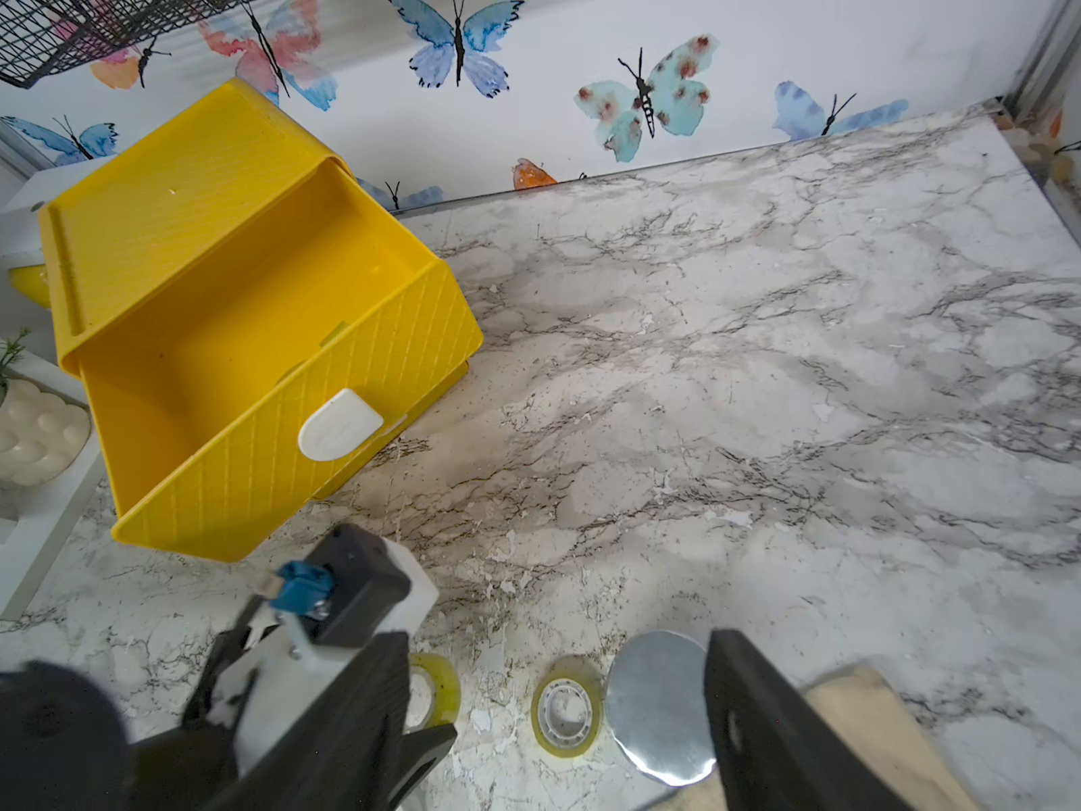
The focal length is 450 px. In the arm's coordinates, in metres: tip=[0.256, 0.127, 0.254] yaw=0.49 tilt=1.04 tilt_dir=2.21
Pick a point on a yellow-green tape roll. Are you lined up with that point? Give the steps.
Yellow-green tape roll: at (565, 702)
Spot straight below the gripper: (625, 691)
Error right in the picture ≈ -0.049 m
Error up in the picture ≈ -0.003 m
Picture right, in the arm's axes = (cos(yaw), sin(yaw)) = (cos(0.49), sin(0.49)) = (0.882, 0.471)
Picture up, in the arm's axes = (-sin(yaw), cos(yaw)) = (-0.471, 0.882)
Move = error right × picture right + error up × picture up = -0.049 × (0.882, 0.471) + (-0.003) × (-0.471, 0.882) = (-0.042, -0.026) m
New position = tip + move = (0.256, 0.127) + (-0.042, -0.026) = (0.214, 0.101) m
Length of the move = √((-0.042)² + (-0.026)²) = 0.049 m
Lined up (within 0.02 m)? 0.049 ≥ 0.02, so no
